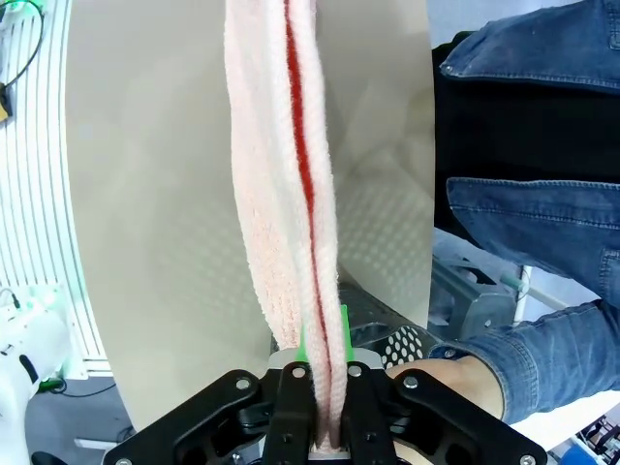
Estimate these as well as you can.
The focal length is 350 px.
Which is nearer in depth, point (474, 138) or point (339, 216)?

point (474, 138)

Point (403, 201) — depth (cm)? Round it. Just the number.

57

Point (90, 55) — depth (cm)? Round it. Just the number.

41

